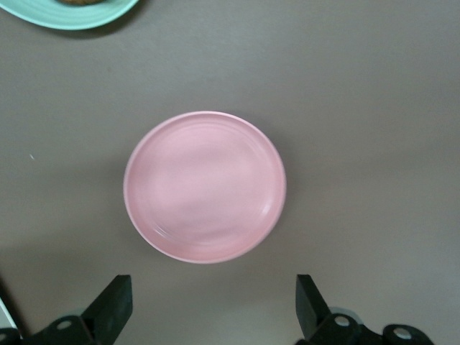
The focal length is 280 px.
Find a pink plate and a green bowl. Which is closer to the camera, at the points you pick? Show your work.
Pink plate: at (205, 186), depth ≈ 36.6 cm
Green bowl: at (50, 14), depth ≈ 28.0 cm
Depths: 28.0 < 36.6
Answer: green bowl
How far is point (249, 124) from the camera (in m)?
0.331
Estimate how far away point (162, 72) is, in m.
0.323
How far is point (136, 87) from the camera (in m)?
0.323
